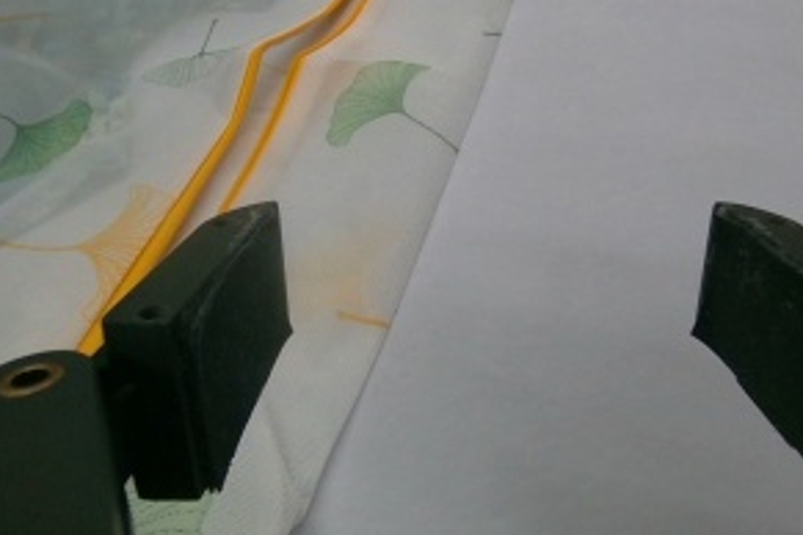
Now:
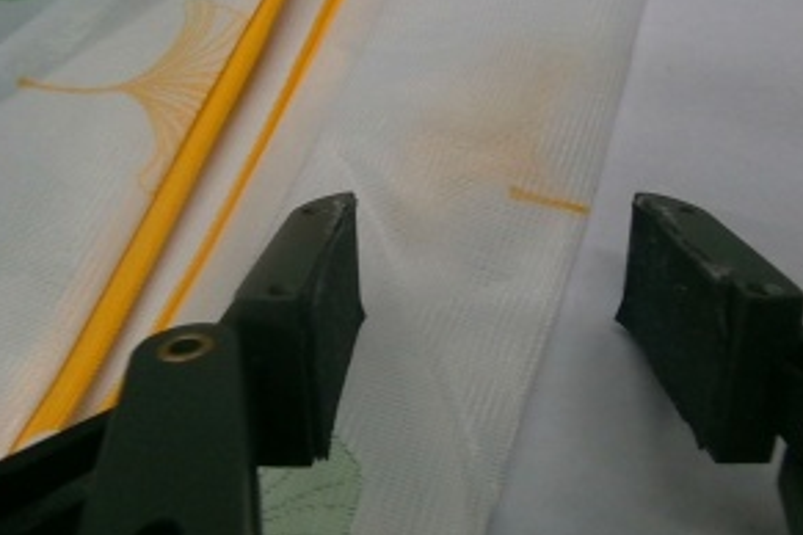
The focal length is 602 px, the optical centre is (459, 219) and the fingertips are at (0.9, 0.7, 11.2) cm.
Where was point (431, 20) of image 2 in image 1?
[304, 202]
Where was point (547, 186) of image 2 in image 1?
[364, 310]
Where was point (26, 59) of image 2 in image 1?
[4, 226]
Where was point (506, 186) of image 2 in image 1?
[335, 311]
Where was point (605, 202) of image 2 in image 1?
[403, 321]
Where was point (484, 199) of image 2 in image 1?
[318, 320]
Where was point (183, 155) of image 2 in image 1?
[117, 294]
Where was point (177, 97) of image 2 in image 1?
[118, 254]
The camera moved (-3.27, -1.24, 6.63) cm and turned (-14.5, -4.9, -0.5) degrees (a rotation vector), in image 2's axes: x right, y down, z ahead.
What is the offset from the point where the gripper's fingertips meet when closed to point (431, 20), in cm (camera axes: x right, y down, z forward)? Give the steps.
In image 1: (304, 202)
Lens distortion: small
With the camera's turn undone = (304, 202) rotated by (14.5, 4.9, 0.5) degrees = (354, 46)
Disparity in x = 354 - 431 = -77 px
Pixels from centre = 354 - 459 = -105 px
Depth = (focal length * move right - pixels from centre * move ahead) / disparity = (602 * (-3.27) - (-105) * 6.63) / (-77) = (-1968.54 - (-696.15)) / (-77) = -1272.39 / (-77) = 16.5 cm
Right of the camera = (x - centre x) * depth / focal length = (431 - 459) * 16.5 / 602 = -0.8 cm
Down from the camera = (y - centre y) * depth / focal length = (20 - 219) * 16.5 / 602 = -5.5 cm
Offset = (right, down, depth) - fingertips = (-0.8, -5.5, 16.5) - (0.9, 0.7, 11.2) = (-1.7, -6.2, 5.3) cm
Between the fingers? no
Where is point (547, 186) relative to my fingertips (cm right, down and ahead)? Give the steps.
In image 1: (364, 310)
Lens distortion: small
With the camera's turn undone = (364, 310) rotated by (14.5, 4.9, 0.5) degrees = (417, 156)
Disparity in x = 417 - 547 = -130 px
Pixels from centre = 417 - 459 = -42 px
Depth = (focal length * move right - pixels from centre * move ahead) / disparity = (602 * (-3.27) - (-42) * 6.63) / (-130) = (-1968.54 - (-278.46)) / (-130) = -1690.08 / (-130) = 13.0 cm
Right of the camera = (x - centre x) * depth / focal length = (547 - 459) * 13.0 / 602 = 1.9 cm
Down from the camera = (y - centre y) * depth / focal length = (186 - 219) * 13.0 / 602 = -0.7 cm
Offset = (right, down, depth) - fingertips = (1.9, -0.7, 13.0) - (0.9, 0.7, 11.2) = (1.0, -1.4, 1.8) cm
Between the fingers? no
